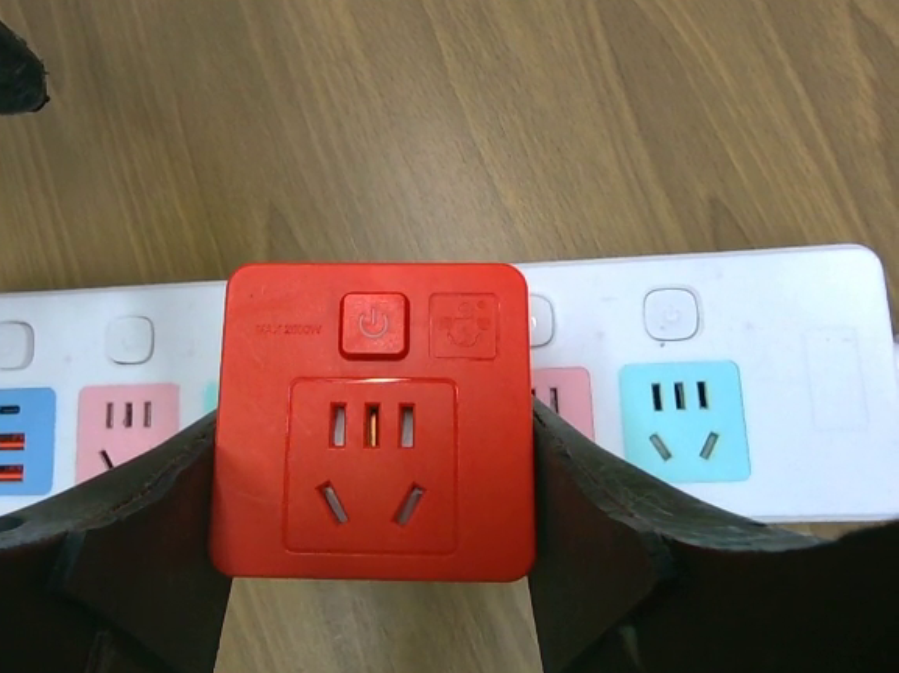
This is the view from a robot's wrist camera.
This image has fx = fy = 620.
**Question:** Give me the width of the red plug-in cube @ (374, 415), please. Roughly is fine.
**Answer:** About 57 mm, judging by the image.

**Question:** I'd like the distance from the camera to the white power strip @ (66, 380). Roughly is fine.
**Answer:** I'd estimate 197 mm.

